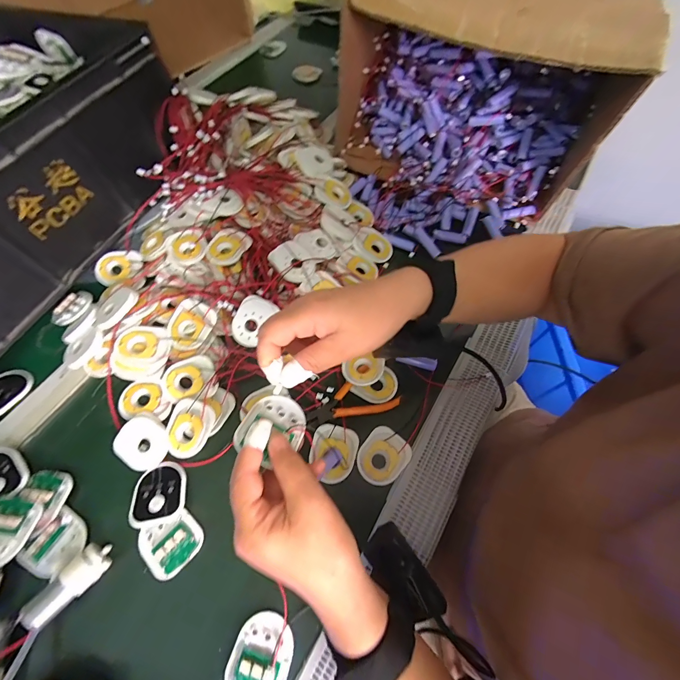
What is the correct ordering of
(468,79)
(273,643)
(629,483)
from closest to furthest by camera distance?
(629,483) < (273,643) < (468,79)

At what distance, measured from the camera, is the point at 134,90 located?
0.423 metres

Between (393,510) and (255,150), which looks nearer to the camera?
(393,510)

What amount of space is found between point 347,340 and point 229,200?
31.4 cm

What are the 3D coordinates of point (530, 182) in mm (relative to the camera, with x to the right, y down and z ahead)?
(292, -242, 511)

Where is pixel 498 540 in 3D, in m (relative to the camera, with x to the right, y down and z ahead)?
(0.127, 0.160, 0.266)

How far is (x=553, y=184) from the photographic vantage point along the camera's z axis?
1.673ft

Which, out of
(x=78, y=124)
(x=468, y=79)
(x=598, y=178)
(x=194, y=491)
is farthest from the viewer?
(x=468, y=79)

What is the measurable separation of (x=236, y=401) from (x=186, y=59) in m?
1.188

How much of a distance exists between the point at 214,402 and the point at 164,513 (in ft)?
0.374

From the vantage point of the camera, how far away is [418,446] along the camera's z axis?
36.7 cm

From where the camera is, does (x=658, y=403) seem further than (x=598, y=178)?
No

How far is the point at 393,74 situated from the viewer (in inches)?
21.43

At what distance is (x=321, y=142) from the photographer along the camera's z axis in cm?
56.4

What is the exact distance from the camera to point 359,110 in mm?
549

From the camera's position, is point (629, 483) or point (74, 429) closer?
point (629, 483)

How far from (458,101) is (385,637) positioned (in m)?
0.676

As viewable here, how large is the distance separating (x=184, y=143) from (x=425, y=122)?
37.2cm

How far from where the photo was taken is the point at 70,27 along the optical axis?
1.515ft

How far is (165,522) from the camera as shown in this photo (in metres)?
0.319

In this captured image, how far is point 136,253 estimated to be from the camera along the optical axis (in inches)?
18.00

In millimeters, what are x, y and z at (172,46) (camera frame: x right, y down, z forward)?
(-513, -899, 1022)

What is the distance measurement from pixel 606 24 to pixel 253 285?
47.7 centimetres
